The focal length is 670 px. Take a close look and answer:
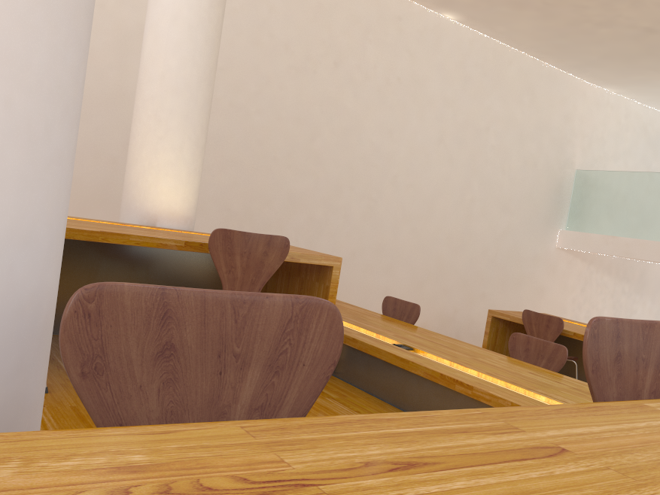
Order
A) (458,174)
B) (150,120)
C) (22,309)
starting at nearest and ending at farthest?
(22,309)
(150,120)
(458,174)

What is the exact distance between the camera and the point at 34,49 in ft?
2.72

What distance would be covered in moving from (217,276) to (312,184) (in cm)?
256

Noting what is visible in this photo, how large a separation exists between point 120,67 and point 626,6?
4406 millimetres

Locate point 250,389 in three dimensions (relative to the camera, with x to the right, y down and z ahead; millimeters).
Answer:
(-107, 190, 890)

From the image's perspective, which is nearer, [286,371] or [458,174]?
[286,371]

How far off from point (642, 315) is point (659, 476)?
9.90 metres

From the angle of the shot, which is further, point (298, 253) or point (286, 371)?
point (298, 253)

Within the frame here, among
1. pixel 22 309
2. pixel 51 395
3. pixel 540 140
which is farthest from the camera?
pixel 540 140

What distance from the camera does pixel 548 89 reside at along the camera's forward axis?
7.89m

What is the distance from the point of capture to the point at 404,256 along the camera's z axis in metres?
6.98

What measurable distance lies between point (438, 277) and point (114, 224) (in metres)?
4.62

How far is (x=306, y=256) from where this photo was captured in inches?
130

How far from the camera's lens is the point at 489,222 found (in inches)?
300

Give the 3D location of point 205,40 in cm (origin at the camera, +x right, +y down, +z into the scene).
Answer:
(-69, -114, 370)

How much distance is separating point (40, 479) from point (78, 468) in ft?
0.10

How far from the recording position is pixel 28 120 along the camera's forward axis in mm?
838

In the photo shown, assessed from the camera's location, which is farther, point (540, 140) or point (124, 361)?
point (540, 140)

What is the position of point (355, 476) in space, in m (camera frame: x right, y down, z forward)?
(0.02, 0.18, 0.53)

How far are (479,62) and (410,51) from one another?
38.3 inches

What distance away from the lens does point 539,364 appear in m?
3.63

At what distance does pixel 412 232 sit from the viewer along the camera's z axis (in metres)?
7.00

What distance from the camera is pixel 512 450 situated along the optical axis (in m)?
0.66
